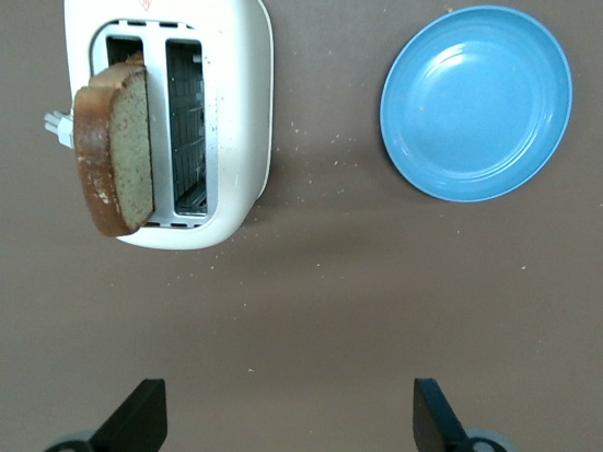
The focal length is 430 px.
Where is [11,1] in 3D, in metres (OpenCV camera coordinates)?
(-0.294, -0.228, 0.440)

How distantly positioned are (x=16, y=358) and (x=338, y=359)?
438 mm

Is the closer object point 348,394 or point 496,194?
point 496,194

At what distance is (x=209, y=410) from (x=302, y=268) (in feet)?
0.85

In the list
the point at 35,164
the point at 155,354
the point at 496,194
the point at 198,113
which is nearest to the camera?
the point at 198,113

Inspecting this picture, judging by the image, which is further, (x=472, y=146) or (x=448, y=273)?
(x=448, y=273)

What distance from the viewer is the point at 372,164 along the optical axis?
1.583 ft

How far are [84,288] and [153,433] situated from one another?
0.46m

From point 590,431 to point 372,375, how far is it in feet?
1.10

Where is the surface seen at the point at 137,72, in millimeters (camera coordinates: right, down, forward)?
(-112, -105, 294)

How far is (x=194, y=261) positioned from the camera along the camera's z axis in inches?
20.87

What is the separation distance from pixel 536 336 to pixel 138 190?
521 mm

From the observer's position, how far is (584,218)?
0.49 meters

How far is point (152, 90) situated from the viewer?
31.3 centimetres

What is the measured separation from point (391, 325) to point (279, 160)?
0.26 m

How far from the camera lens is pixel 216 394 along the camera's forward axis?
595 millimetres

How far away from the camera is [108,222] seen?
26.8 cm

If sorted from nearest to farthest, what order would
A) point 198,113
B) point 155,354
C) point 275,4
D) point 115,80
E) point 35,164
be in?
point 115,80, point 198,113, point 275,4, point 35,164, point 155,354

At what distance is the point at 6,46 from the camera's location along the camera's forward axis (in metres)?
0.46

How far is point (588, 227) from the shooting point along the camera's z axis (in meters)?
0.50

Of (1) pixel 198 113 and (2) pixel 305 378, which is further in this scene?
(2) pixel 305 378

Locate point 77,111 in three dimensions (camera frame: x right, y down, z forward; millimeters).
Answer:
(-125, -64, 240)

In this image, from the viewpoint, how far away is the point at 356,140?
1.556 feet
